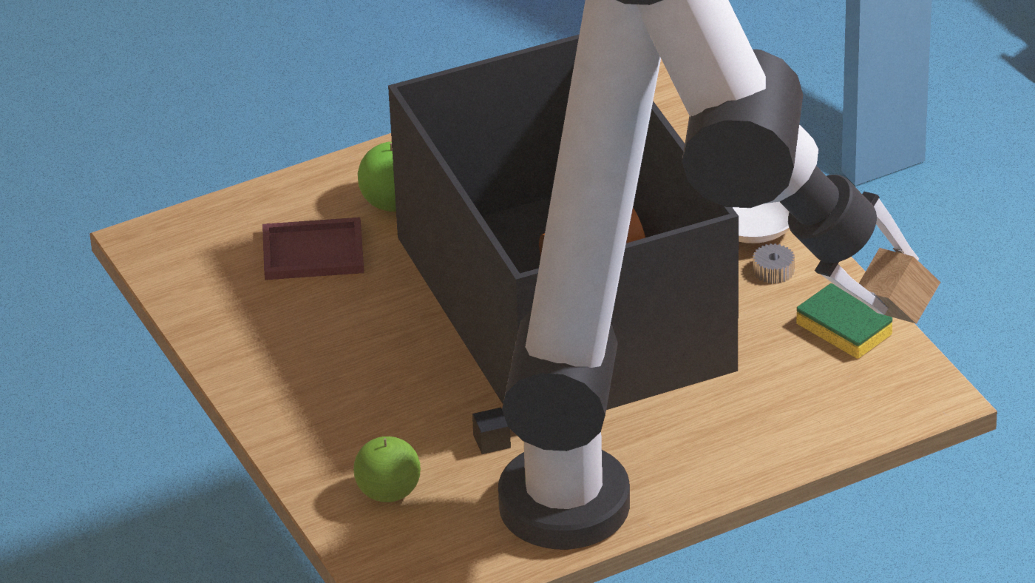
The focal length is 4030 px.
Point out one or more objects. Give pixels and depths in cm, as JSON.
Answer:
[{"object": "tray", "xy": [313, 248], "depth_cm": 466.8}, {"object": "sponge", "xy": [843, 321], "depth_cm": 450.3}]

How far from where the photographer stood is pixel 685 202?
4.47m

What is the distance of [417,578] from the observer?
13.906 feet

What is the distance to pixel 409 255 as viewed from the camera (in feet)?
15.27

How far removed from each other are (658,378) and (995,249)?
151.9 cm

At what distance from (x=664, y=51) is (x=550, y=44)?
759mm

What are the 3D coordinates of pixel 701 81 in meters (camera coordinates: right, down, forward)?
(0.175, -0.200, 3.840)

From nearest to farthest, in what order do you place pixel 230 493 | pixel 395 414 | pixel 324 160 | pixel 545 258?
pixel 545 258
pixel 395 414
pixel 324 160
pixel 230 493

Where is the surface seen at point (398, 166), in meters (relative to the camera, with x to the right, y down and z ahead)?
(-0.135, -0.142, 4.595)

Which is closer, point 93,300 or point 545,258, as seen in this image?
point 545,258

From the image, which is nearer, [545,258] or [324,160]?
[545,258]

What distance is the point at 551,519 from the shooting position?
425.1 centimetres

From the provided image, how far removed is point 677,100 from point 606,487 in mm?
739

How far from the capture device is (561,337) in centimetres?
411.3

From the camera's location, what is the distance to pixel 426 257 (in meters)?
4.59

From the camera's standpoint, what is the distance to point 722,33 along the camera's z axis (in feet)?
12.56

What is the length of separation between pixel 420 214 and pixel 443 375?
196 mm

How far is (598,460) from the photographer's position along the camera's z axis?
4.25 m
